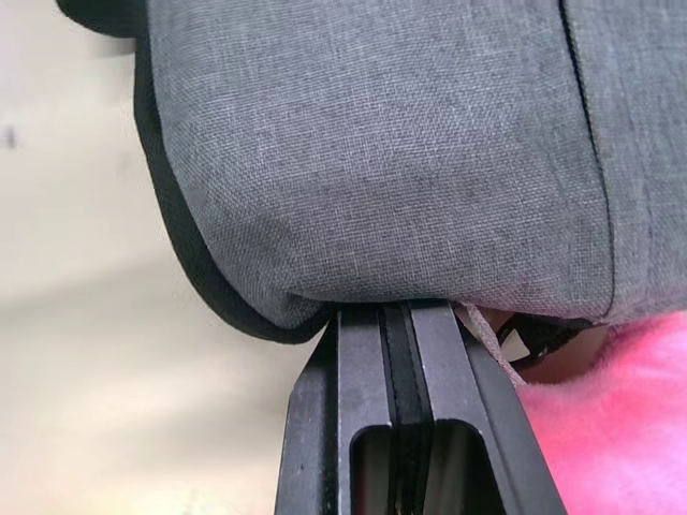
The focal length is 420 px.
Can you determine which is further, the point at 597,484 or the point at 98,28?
the point at 98,28

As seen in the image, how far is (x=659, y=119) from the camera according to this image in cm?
6.7

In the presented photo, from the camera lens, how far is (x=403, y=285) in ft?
0.238

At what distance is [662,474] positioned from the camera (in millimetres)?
78

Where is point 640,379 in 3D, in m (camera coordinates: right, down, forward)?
(0.060, 0.026, 0.084)

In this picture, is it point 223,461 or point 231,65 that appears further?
point 223,461

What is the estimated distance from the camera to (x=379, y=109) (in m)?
0.067

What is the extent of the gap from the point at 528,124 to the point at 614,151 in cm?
1.5

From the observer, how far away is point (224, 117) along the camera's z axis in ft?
0.227

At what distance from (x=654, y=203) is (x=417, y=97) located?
0.043 meters

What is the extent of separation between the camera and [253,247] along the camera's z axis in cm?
7.2

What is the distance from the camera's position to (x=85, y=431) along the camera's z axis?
11.9cm

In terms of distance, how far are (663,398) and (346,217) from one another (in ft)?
0.239

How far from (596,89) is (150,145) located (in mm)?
80

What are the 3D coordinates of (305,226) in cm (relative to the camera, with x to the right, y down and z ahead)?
(-0.6, -0.4, 6.8)

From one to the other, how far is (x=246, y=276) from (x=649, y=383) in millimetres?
82

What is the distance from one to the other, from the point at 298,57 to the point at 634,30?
0.055m

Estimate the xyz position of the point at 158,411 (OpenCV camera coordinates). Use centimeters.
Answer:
(-5.3, 4.6, 12.1)

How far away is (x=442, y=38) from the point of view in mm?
68

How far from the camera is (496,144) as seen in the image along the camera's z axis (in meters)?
0.065

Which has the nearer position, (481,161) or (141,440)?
(481,161)
